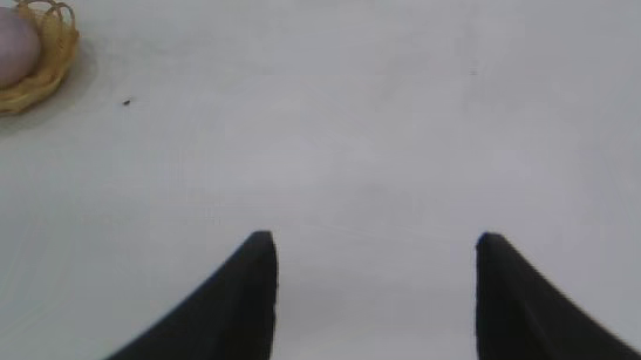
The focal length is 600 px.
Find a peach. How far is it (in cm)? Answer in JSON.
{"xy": [14, 47], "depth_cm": 29.5}
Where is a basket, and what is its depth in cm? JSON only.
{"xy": [47, 61], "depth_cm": 31.4}
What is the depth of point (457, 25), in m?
0.34
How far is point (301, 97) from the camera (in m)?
0.31
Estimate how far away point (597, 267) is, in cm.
24.4
